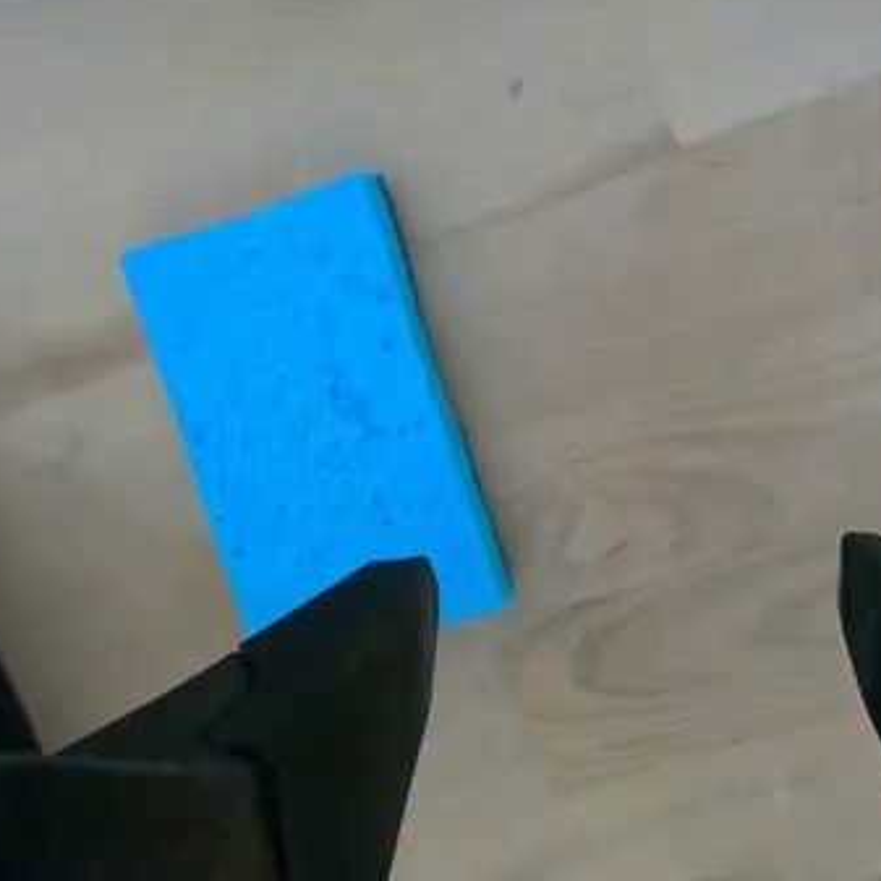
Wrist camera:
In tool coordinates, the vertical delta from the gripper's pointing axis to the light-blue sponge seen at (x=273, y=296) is 16mm up.
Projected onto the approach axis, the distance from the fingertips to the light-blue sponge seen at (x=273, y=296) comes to 91mm.
